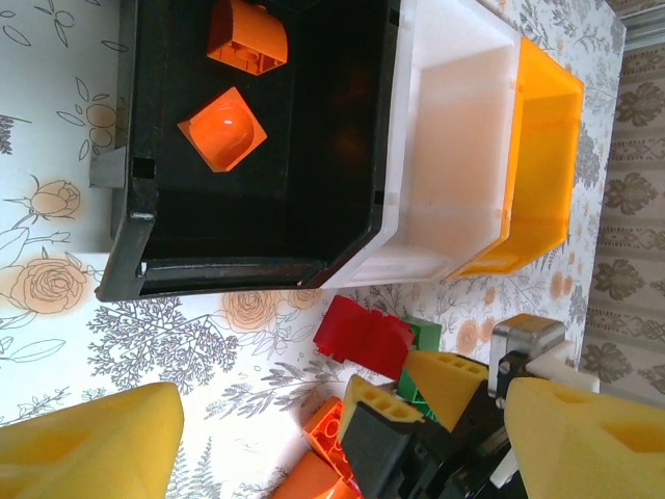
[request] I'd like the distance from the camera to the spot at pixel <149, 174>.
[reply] 0.134 m.
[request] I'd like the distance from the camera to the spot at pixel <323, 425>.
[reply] 0.281 m.
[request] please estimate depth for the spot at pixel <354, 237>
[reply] 0.208 m.
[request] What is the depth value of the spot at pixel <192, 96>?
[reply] 0.214 m.
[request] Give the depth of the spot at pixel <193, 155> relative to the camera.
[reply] 0.218 m.
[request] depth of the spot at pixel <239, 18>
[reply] 0.195 m.
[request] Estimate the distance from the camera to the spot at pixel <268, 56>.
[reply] 0.214 m.
